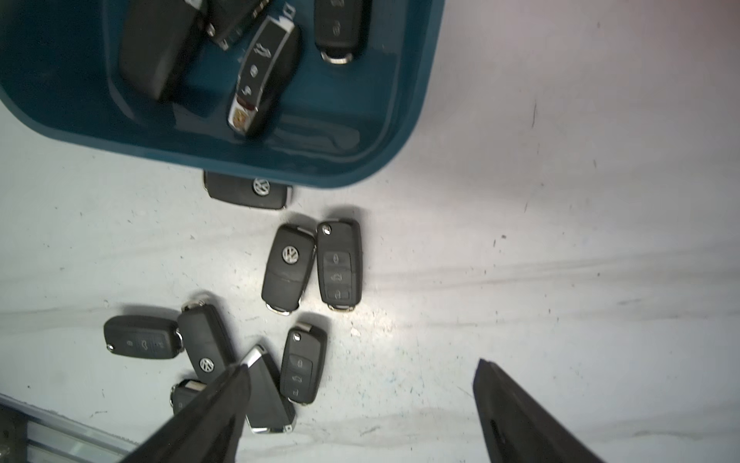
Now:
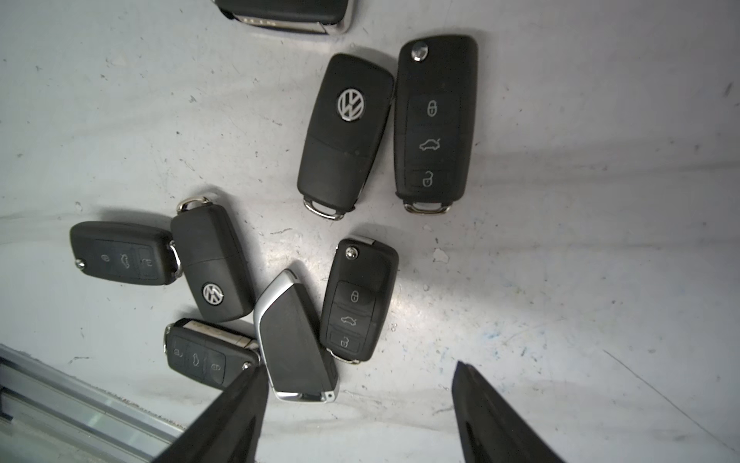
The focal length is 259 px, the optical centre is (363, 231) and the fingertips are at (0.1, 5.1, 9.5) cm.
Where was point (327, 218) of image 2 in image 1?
[281, 315]
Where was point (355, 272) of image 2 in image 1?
[300, 348]
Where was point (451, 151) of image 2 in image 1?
[348, 281]
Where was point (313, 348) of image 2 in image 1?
[276, 397]
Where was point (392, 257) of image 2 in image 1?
[323, 338]
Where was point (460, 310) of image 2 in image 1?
[370, 365]
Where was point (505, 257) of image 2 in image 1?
[393, 332]
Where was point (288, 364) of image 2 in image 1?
[259, 409]
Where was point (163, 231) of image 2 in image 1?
[171, 322]
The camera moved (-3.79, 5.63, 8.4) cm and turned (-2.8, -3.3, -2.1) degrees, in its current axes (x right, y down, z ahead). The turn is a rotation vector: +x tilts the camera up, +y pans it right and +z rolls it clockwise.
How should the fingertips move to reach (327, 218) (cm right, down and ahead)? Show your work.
Same point in image 1: (281, 315)
Lens distortion: small, but non-square pixels can throw off triangulation
Estimated depth ≈ 13.3 cm
Right of the camera = (x - centre x) * depth / focal length = (327 - 363) * 13.3 / 259 = -1.8 cm
Down from the camera = (y - centre y) * depth / focal length = (218 - 231) * 13.3 / 259 = -0.7 cm
Offset = (right, down, depth) - fingertips = (-1.8, -0.7, 13.3) - (0.1, 5.1, 9.5) = (-1.9, -5.8, 3.8) cm
Between the fingers? no
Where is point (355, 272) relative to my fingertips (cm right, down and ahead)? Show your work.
Same point in image 1: (300, 348)
Lens distortion: small, but non-square pixels can throw off triangulation
Estimated depth ≈ 12.8 cm
Right of the camera = (x - centre x) * depth / focal length = (355 - 363) * 12.8 / 259 = -0.4 cm
Down from the camera = (y - centre y) * depth / focal length = (272 - 231) * 12.8 / 259 = 2.0 cm
Offset = (right, down, depth) - fingertips = (-0.4, 2.0, 12.8) - (0.1, 5.1, 9.5) = (-0.5, -3.1, 3.3) cm
Between the fingers? no
